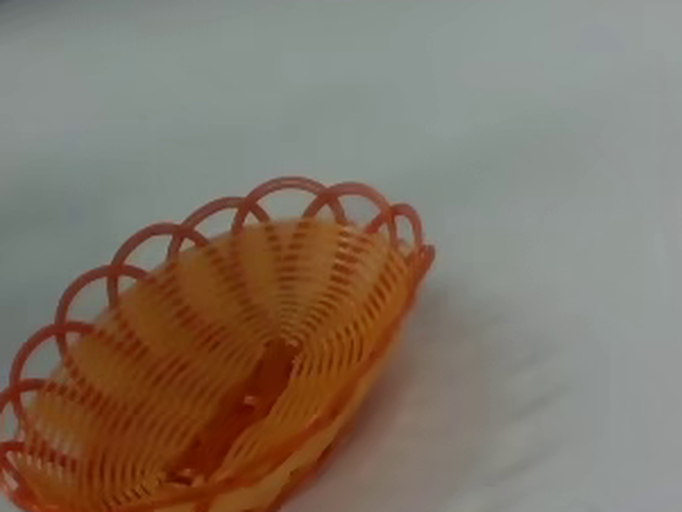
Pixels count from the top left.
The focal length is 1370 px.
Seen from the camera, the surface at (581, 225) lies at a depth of 58.2 centimeters.
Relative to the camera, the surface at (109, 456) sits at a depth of 49.7 centimeters.
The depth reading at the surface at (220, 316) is 54.8 centimeters.
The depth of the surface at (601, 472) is 46.2 centimeters.
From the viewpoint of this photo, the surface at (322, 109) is 72.3 centimeters away.
